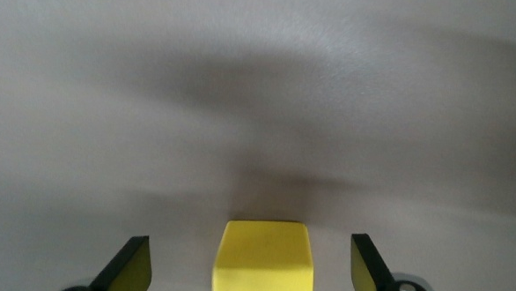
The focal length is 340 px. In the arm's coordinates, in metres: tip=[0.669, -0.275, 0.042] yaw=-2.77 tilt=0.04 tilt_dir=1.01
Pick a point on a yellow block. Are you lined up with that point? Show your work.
Yellow block: pixel (263, 265)
Where the gripper would land: (257, 204)
Offset right in the picture ≈ 0.006 m
Offset up in the picture ≈ -0.012 m
Picture right, in the arm's axes = (cos(yaw), sin(yaw)) = (cos(-2.77), sin(-2.77)) = (-0.932, -0.363)
Picture up, in the arm's axes = (-sin(yaw), cos(yaw)) = (0.363, -0.932)
Move = offset right * picture right + offset up * picture up = 0.006 * (-0.932, -0.363) + (-0.012) * (0.363, -0.932) = (-0.010, 0.009) m
Goal = tip + move = (0.669, -0.275) + (-0.010, 0.009) = (0.659, -0.266) m
Distance to move = sqrt((-0.010)^2 + 0.009^2) = 0.013 m
Lined up (within 0.02 m)? 0.013 < 0.02, so yes
